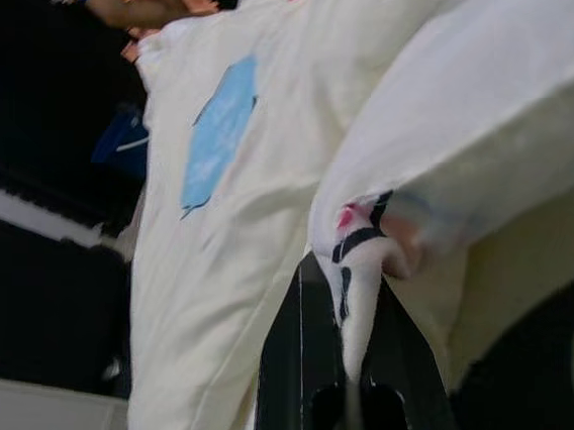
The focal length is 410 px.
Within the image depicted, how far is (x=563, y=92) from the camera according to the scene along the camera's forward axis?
8.1 centimetres

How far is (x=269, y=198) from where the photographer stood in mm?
178

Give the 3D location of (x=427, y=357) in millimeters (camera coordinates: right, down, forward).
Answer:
(23, 24, 68)

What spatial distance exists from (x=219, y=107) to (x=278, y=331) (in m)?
0.208

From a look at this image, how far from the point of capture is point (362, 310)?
0.227 ft

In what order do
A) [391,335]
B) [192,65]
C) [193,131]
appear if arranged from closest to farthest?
[391,335] < [193,131] < [192,65]

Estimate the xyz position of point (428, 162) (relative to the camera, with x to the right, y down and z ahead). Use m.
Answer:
(0.028, -0.010, 0.081)

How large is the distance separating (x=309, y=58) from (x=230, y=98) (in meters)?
0.076

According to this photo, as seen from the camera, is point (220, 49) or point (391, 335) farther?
point (220, 49)

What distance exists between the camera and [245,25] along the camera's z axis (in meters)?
0.280

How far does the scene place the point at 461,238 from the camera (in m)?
0.093

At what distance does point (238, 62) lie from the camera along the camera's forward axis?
10.28 inches

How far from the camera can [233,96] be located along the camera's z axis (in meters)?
0.247

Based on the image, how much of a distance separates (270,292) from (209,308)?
0.030 m

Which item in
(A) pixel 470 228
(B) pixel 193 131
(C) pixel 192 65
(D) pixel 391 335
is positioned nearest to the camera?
(D) pixel 391 335

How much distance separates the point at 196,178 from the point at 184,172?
0.023 meters

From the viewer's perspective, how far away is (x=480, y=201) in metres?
0.087

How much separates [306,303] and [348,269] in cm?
1.1

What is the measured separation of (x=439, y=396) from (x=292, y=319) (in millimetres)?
26

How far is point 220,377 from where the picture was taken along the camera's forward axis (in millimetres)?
167

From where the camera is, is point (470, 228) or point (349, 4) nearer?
point (470, 228)

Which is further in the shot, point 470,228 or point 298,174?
point 298,174

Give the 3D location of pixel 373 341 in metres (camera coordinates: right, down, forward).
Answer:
(0.014, 0.021, 0.069)
